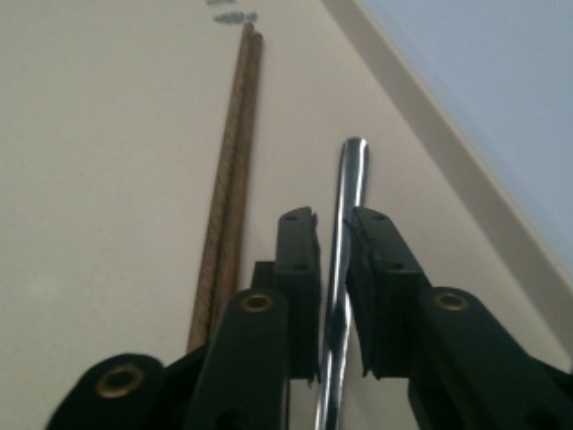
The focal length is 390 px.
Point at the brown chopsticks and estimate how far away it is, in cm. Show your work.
Pixel: (228, 180)
Endpoints: (215, 186), (247, 191)
Apparent span = √((247 - 215)² + (191 - 186)²) = 32 px
Physical span ≈ 1.2 cm
Depth = focal length × physical span / apparent span = 390 × 1.2 / 32 = 14.6 cm
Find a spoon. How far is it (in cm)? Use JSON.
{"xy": [348, 192], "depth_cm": 13.3}
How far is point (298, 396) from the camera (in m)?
0.094
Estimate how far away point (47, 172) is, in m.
0.147
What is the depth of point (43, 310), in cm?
12.5
